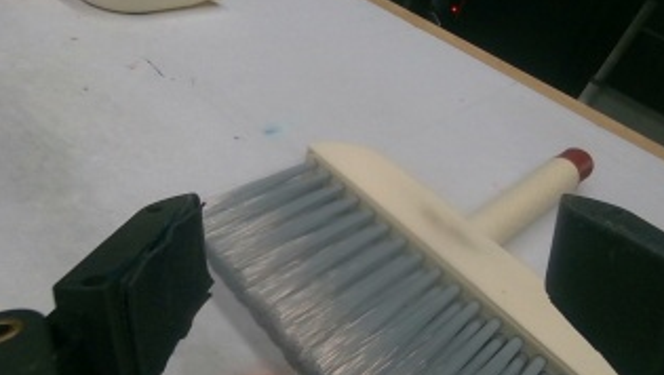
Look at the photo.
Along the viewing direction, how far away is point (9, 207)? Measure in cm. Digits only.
17.6
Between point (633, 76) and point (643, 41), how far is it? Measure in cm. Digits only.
10.7
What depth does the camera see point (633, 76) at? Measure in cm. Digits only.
141.9
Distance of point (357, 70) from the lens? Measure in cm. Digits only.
35.5
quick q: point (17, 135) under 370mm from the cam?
Yes
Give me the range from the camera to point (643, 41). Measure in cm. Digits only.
136.7
